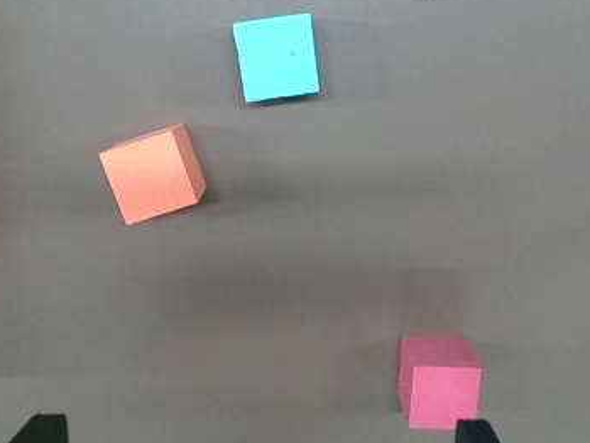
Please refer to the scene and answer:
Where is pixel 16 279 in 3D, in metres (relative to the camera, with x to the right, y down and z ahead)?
(-0.250, 0.052, 0.594)

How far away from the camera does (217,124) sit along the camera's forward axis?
55.8 cm

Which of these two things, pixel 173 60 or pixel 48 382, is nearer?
pixel 173 60

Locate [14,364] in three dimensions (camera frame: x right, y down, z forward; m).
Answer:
(-0.260, 0.131, 0.616)

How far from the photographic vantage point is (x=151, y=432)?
63.6 cm

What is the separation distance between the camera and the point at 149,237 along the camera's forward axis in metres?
0.584

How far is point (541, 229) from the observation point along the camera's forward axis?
1.918 ft

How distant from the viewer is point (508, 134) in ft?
1.842

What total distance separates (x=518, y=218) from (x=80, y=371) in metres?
0.424

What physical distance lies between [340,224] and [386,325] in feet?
0.349

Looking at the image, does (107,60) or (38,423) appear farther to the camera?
(107,60)

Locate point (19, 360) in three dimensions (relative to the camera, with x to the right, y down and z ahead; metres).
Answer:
(-0.255, 0.128, 0.616)

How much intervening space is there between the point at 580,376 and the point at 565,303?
0.077m

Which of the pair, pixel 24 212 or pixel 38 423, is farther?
pixel 24 212

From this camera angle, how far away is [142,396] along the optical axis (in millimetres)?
626

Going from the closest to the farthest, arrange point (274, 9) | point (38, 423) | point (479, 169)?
1. point (38, 423)
2. point (274, 9)
3. point (479, 169)

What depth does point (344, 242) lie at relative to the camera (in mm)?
587

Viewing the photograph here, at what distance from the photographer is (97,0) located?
0.530 m

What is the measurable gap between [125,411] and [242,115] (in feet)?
0.991

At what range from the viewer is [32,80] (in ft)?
1.794

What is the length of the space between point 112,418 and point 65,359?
73mm

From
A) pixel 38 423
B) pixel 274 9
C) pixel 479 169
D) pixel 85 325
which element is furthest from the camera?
pixel 85 325

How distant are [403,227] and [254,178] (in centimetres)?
13.9
